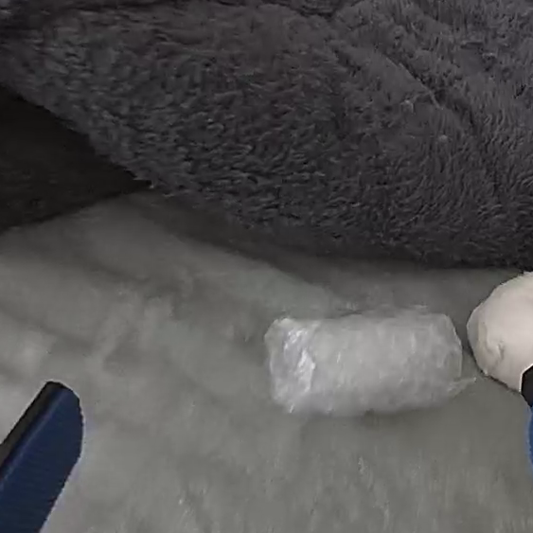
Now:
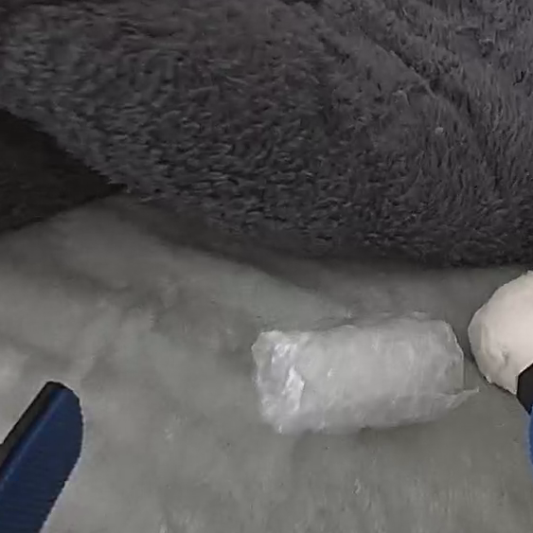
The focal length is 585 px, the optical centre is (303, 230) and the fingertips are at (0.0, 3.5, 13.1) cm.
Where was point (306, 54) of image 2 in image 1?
[320, 64]
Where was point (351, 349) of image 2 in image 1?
[358, 335]
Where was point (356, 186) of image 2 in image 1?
[365, 187]
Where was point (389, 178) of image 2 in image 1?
[396, 181]
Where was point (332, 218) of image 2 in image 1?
[342, 217]
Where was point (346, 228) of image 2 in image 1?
[355, 227]
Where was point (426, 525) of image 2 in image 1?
[426, 505]
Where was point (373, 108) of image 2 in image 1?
[382, 116]
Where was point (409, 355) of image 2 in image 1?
[411, 343]
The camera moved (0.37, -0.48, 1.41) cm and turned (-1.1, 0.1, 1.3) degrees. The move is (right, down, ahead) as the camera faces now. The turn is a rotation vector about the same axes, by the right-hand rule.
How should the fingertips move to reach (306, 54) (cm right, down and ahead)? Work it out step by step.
In image 1: (320, 64)
Lens distortion: small
With the camera's turn undone = (320, 64) rotated by (1.1, -0.1, -1.3) degrees = (315, 51)
Shift in x = 315 - 306 = 9 px, too small to triangulate
Depth ~ 19.6 cm
Right of the camera ~ 0.1 cm
Down from the camera ~ -6.1 cm
From the fingertips = (right, down, depth) - fingertips = (0.1, -6.1, 19.6) - (0.0, 3.5, 13.1) = (0.1, -9.6, 6.5) cm
Between the fingers? no
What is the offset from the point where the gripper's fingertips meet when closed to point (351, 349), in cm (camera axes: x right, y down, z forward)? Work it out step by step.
In image 1: (358, 335)
Lens distortion: small
With the camera's turn undone = (358, 335) rotated by (1.1, -0.1, -1.3) degrees = (359, 322)
Shift in y = 322 - 349 = -27 px
Pixels from centre = 322 - 230 = 92 px
Depth = (focal length * move down - pixels from centre * move ahead) / shift = (585 * (-0.48) - 92 * 1.41) / (-27) = (-280.8 - 129.72) / (-27) = -410.52 / (-27) = 15.2 cm
Right of the camera = (x - centre x) * depth / focal length = (351 - 303) * 15.2 / 585 = 1.2 cm
Down from the camera = (y - centre y) * depth / focal length = (349 - 230) * 15.2 / 585 = 3.1 cm
From the fingertips = (right, down, depth) - fingertips = (1.2, 3.1, 15.2) - (0.0, 3.5, 13.1) = (1.2, -0.4, 2.1) cm
Between the fingers? no
